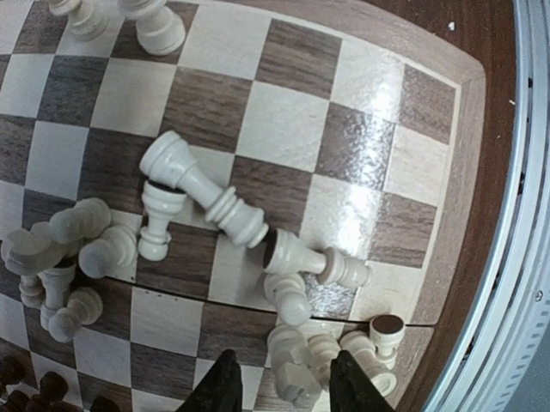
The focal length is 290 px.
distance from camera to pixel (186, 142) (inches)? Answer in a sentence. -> In camera coordinates, pixel (186, 142) has a depth of 4.0 inches.
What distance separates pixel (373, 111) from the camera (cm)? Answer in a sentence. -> Looking through the camera, pixel (373, 111) is about 11.0 centimeters away.
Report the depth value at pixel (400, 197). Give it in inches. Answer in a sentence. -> Pixel (400, 197) sits 4.6 inches from the camera.
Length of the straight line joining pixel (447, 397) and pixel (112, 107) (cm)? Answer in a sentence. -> distance from pixel (447, 397) to pixel (112, 107) is roughly 28.7 centimeters
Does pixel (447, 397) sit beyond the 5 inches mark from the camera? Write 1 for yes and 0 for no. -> 1
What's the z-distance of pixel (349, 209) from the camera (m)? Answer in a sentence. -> The camera is separated from pixel (349, 209) by 0.113 meters.
